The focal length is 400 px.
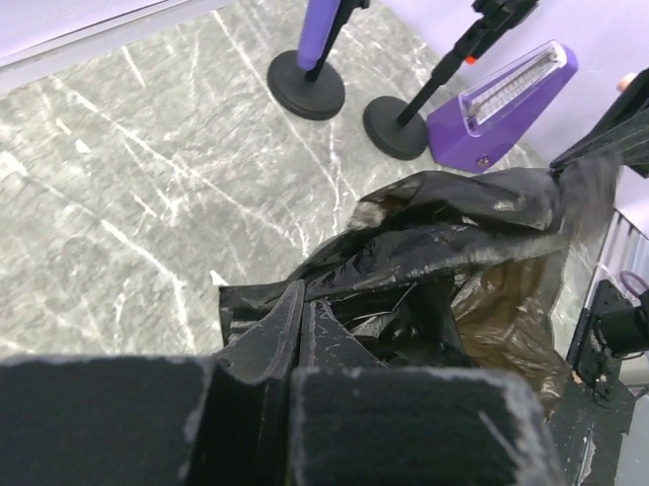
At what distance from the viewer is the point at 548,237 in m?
0.168

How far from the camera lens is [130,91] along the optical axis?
45.5 cm

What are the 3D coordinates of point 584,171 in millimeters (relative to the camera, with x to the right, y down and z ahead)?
(121, -34, 181)

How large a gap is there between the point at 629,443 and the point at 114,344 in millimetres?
663

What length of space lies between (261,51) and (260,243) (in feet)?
0.981

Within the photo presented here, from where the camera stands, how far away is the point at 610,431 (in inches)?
21.09

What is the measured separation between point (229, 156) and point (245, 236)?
0.344 ft

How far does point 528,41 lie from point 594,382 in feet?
1.833

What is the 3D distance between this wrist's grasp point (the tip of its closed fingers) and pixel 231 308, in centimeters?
27.2

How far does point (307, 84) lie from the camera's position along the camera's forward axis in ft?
1.801

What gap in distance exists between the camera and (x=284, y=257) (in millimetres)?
450

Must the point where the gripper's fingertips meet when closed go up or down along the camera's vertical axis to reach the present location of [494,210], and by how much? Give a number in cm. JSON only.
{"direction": "up", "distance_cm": 3.2}

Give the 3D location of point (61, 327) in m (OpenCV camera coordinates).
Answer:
(-0.227, 0.071, 0.340)

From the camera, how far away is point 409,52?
0.704 m

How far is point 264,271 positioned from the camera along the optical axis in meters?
0.433

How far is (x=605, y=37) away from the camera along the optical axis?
2.016ft

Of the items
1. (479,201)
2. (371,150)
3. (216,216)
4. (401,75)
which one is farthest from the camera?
(401,75)

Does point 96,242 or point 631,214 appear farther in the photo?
point 631,214

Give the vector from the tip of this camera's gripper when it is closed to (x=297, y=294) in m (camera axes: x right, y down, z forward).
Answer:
(-0.002, -0.002, -0.021)

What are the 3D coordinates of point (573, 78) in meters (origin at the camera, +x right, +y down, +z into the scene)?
(0.428, -0.286, 0.671)

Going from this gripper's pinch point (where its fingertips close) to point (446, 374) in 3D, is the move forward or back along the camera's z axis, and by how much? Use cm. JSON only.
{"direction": "back", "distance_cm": 11.5}

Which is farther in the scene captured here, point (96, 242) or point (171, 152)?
point (171, 152)

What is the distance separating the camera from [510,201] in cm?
16.3

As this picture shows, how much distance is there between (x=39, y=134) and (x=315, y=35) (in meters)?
0.315

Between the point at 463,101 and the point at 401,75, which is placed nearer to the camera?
the point at 463,101

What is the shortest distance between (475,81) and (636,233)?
1.416ft

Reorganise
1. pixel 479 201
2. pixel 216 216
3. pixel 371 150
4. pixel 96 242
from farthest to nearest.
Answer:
1. pixel 371 150
2. pixel 216 216
3. pixel 96 242
4. pixel 479 201
